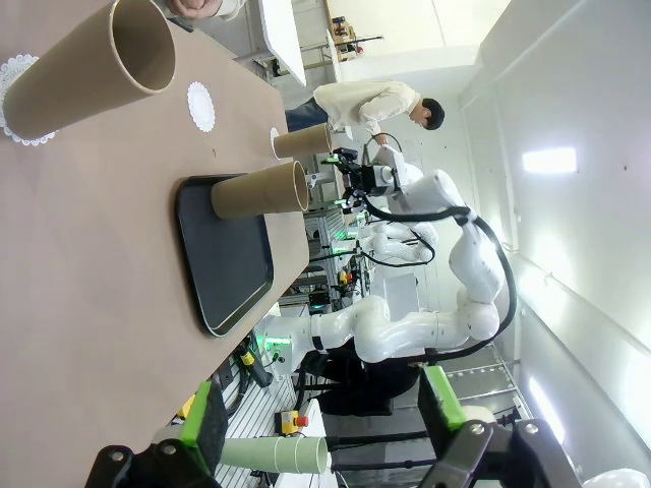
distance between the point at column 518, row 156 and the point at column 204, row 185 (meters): 3.82
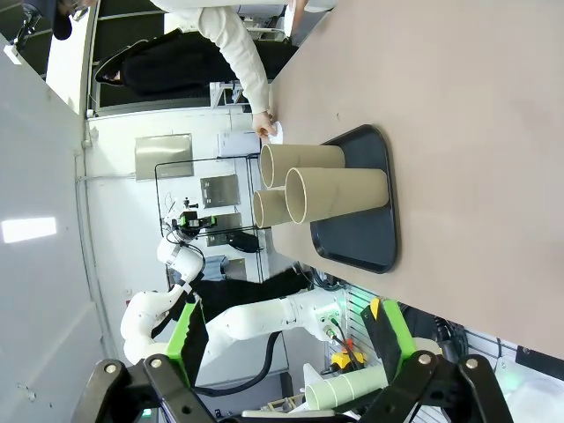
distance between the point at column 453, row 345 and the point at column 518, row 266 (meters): 0.30
